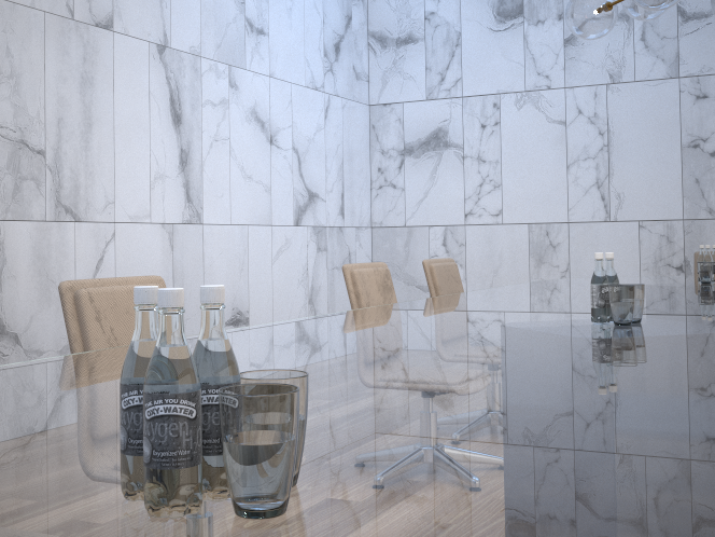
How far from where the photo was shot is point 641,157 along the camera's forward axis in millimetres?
8596

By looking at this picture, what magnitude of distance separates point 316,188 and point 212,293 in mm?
7748

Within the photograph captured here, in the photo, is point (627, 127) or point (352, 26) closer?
point (627, 127)

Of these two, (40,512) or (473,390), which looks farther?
(473,390)

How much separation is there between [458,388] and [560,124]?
7576 millimetres

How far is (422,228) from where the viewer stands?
952 centimetres

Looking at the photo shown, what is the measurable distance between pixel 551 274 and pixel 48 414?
7856 mm

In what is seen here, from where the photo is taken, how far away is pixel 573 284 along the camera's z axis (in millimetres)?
5577

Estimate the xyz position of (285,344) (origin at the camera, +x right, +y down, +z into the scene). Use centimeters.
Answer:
(-18, 19, 244)

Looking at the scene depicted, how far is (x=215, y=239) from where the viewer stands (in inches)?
283

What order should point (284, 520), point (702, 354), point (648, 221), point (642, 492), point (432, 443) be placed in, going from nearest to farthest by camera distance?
point (284, 520) → point (642, 492) → point (432, 443) → point (702, 354) → point (648, 221)

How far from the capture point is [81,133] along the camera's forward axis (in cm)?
585

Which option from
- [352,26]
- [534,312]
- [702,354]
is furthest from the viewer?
[352,26]

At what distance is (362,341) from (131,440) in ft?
5.15

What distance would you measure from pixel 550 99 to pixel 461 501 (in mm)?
8351

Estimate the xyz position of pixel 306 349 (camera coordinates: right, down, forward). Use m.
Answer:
(-0.12, 0.19, 2.31)

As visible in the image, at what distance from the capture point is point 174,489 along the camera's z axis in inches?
35.1

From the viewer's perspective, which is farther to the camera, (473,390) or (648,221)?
(648,221)

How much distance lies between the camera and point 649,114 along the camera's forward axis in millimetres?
8547

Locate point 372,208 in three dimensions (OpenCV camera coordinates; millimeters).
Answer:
(147, -612, 9746)

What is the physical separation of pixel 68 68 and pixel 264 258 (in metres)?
2.60

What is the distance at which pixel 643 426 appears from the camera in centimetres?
132

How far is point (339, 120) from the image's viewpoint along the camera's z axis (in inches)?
359
